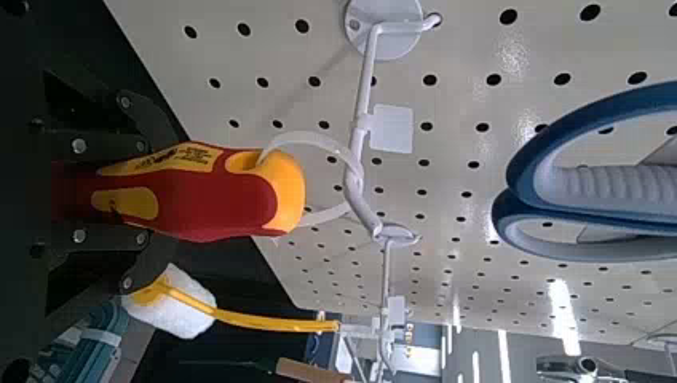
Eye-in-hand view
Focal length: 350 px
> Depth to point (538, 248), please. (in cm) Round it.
12 cm
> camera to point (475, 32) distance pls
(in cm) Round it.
14 cm
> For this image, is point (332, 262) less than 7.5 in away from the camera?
no
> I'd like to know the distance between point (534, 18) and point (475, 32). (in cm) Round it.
2 cm
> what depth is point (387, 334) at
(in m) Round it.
0.24 m
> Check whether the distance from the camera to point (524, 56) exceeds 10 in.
no
